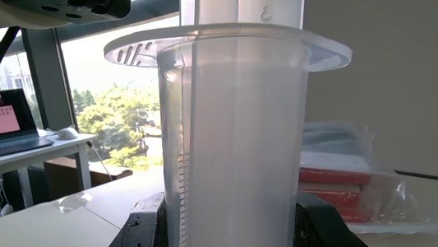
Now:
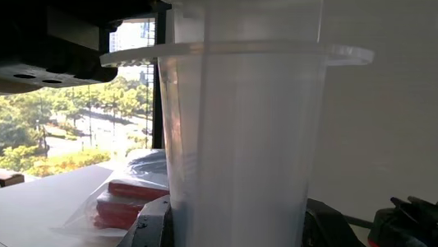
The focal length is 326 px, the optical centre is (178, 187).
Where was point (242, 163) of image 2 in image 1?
moved
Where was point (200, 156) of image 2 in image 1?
moved
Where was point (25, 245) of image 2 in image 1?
hidden
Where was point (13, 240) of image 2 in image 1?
hidden
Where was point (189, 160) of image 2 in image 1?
moved
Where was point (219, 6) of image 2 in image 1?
out of view
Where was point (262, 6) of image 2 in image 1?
out of view
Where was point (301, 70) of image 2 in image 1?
moved
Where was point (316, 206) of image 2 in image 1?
on the gripper
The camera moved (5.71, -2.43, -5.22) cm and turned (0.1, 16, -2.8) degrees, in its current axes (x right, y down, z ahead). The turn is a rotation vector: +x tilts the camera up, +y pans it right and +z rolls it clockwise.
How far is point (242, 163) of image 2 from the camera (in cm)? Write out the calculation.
Same point in image 1: it moved, so can't triangulate
Depth ≈ 6.9 cm
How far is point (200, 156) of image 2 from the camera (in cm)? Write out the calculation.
Same point in image 1: it moved, so can't triangulate
Depth ≈ 7.1 cm
